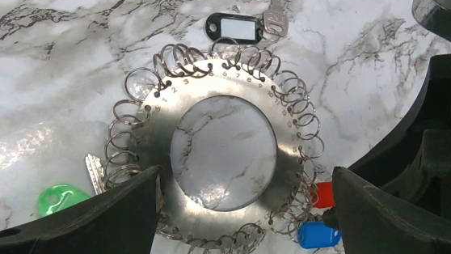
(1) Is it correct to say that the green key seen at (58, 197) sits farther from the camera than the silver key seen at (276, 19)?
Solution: no
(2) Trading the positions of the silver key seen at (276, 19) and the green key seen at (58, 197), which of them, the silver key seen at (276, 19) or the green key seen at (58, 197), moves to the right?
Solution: the green key
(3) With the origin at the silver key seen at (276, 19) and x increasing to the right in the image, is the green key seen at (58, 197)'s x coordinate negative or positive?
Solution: negative
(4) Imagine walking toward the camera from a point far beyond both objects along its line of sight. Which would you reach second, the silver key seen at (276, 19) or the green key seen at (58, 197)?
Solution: the green key
